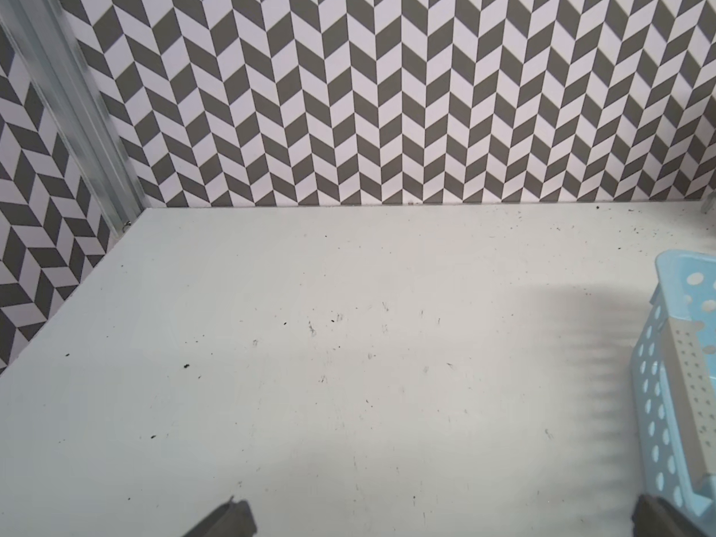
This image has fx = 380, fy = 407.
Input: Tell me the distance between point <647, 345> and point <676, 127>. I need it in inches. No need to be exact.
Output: ~13 in
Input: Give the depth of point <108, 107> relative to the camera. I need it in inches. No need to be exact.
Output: ~17 in
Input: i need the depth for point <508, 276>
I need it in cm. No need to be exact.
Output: ~34 cm
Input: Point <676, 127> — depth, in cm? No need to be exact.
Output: ~42 cm
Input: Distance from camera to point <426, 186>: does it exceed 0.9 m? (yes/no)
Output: No
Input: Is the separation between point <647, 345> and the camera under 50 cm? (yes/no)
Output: Yes
